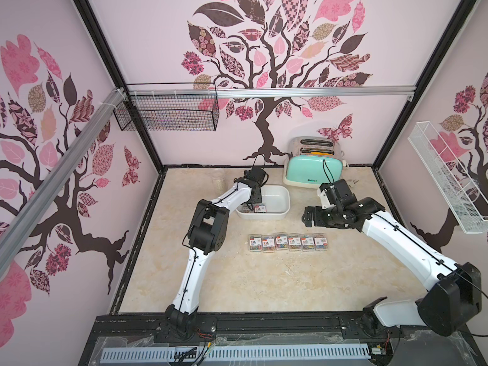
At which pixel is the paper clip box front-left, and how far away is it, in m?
(255, 241), 0.930 m
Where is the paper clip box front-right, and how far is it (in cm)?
(321, 244), 92.8 cm
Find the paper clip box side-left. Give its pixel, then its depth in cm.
(268, 241), 93.0 cm
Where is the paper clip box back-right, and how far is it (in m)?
(295, 240), 0.932 m
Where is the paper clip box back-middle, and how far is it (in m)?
(308, 240), 0.932 m
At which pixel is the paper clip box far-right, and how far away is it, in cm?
(281, 239), 93.5 cm
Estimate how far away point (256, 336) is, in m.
0.742
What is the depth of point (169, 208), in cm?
106.9
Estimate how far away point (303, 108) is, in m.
1.032
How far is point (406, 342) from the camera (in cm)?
72.2
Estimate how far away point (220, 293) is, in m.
0.842
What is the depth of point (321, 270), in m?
0.881
